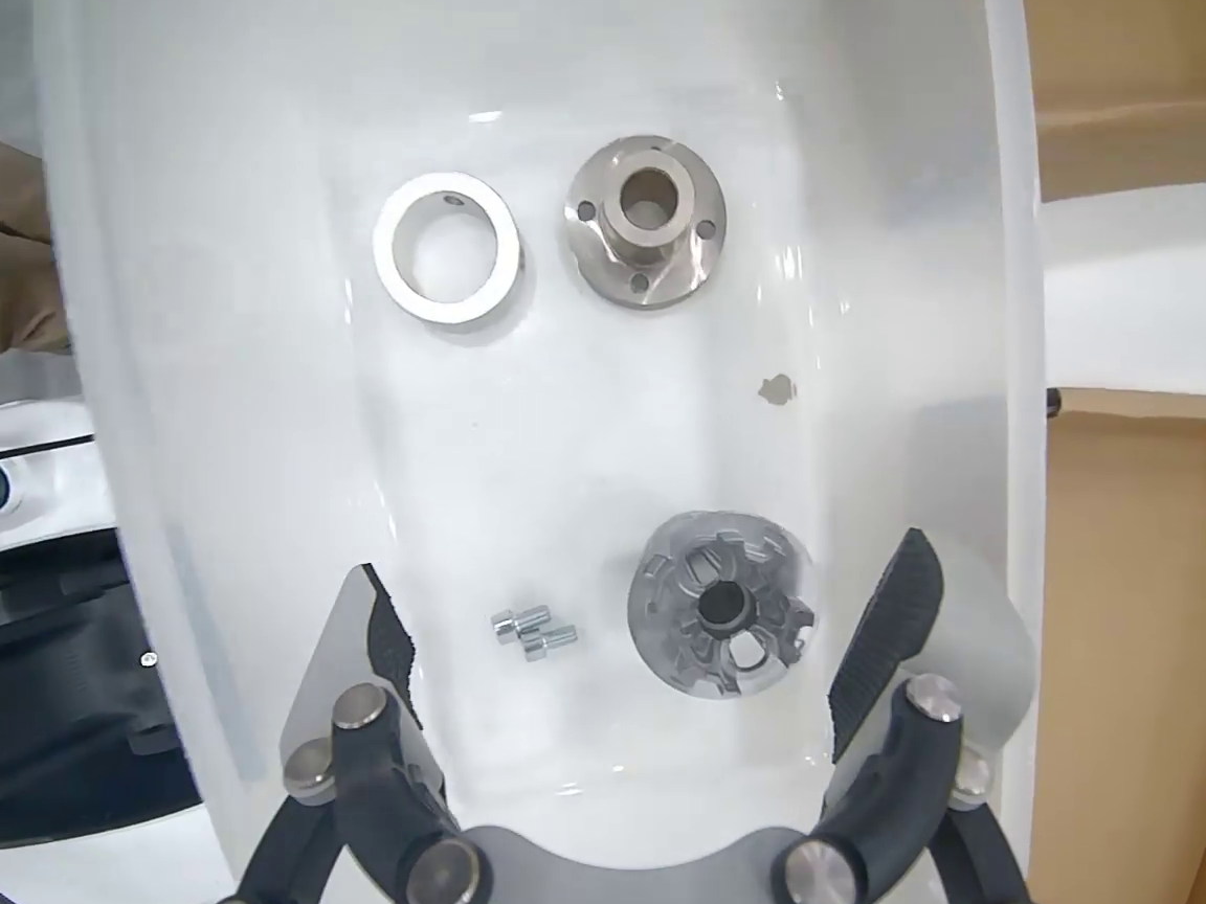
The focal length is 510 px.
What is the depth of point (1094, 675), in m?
0.234
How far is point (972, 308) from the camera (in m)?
0.118
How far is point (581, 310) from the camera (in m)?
0.198
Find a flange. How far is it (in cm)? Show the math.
Location: (644, 211)
Endpoints: (614, 142), (679, 299)
Size in the image = sqrt((679 - 614)^2 + (299 - 142)^2) = 170 px
Real size: about 6.1 cm
Distance = focal length * real size / size in the image = 510 * 6.1 / 170 = 18.3 cm
